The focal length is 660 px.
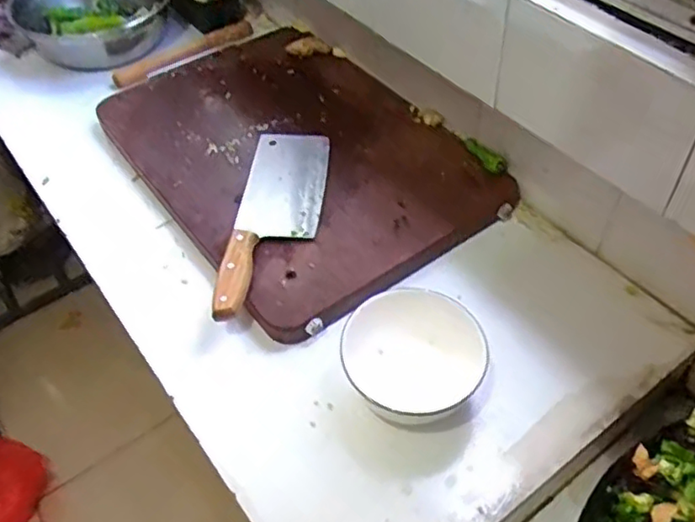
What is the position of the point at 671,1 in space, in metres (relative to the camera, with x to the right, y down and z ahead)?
(0.243, -0.195, 0.491)

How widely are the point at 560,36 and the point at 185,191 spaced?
497 mm

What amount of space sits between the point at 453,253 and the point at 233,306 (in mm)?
258

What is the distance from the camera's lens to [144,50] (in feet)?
3.44

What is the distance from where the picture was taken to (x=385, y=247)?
0.73 m

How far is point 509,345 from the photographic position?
0.68 meters

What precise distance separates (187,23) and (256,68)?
25.6 cm

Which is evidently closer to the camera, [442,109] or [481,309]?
[481,309]

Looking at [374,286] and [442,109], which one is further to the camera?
[442,109]

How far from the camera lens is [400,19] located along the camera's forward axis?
786mm

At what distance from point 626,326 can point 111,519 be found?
1.23m

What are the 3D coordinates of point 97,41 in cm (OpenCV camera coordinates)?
(-38.2, -33.5, 100.0)

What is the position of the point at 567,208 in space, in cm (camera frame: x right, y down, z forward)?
(26.4, -6.3, 78.6)

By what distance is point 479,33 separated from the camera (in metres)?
0.65

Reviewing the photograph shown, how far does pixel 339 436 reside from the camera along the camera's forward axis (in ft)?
2.04

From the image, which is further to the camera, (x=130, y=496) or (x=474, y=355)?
(x=130, y=496)

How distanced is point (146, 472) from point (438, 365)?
106.4cm

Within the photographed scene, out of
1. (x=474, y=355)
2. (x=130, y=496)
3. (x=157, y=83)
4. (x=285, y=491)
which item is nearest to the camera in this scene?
(x=285, y=491)

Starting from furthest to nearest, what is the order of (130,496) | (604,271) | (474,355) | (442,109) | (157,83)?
(130,496) > (157,83) > (442,109) > (604,271) > (474,355)

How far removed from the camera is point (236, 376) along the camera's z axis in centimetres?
66.1

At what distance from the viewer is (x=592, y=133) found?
0.62 metres

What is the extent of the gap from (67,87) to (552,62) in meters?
0.75

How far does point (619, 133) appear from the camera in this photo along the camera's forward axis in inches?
24.47
